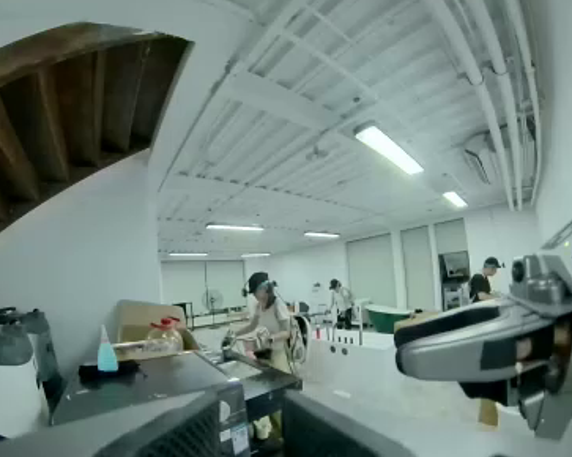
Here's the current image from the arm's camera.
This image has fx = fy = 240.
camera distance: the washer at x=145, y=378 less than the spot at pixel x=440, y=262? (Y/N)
Y.
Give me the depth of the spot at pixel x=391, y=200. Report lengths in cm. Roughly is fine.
458 cm.
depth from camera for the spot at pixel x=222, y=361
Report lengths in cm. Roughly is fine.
173 cm.
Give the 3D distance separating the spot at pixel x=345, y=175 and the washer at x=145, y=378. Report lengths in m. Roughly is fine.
3.44 m.
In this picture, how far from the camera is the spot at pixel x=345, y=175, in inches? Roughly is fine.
139 in.
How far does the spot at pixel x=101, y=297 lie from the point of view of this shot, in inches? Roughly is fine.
60 in.
